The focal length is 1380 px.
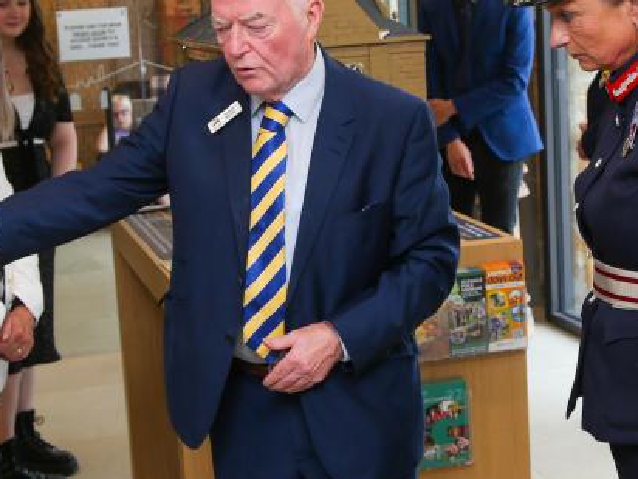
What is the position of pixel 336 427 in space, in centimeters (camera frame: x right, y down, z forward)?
(3, 35, 262)

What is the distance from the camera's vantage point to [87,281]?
22.3 ft

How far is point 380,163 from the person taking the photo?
102 inches

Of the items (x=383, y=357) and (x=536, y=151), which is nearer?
(x=383, y=357)

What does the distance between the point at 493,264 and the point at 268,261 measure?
1213mm

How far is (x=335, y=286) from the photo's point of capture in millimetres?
2592

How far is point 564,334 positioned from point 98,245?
233cm

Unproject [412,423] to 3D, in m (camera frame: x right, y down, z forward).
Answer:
(0.19, 0.36, 2.74)

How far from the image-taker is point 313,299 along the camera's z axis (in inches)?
102

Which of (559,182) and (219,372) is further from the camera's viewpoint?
(559,182)

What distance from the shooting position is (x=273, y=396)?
2.64 m

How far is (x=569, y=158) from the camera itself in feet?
21.5

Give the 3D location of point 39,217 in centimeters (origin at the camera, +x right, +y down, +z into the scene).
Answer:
(-53, -4, 260)

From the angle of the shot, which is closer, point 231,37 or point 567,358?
point 231,37

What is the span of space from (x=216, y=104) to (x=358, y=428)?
0.67m

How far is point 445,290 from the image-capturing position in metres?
2.69

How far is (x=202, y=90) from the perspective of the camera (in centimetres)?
266

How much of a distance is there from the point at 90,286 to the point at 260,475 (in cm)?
423

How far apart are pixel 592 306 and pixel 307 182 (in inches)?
22.5

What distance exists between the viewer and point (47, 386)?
6144mm

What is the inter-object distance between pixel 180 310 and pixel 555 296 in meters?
4.28
